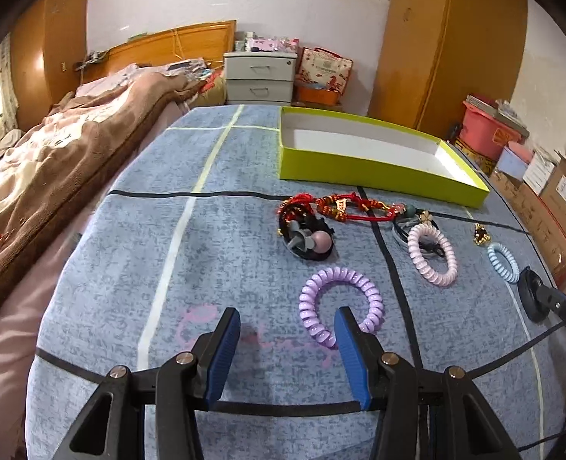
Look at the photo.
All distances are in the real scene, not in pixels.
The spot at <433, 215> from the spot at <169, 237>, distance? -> It comes to 0.246 m.
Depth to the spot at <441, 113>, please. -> 0.847 m.
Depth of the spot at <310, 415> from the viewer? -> The depth is 0.085 m.
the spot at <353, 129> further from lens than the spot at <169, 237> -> Yes
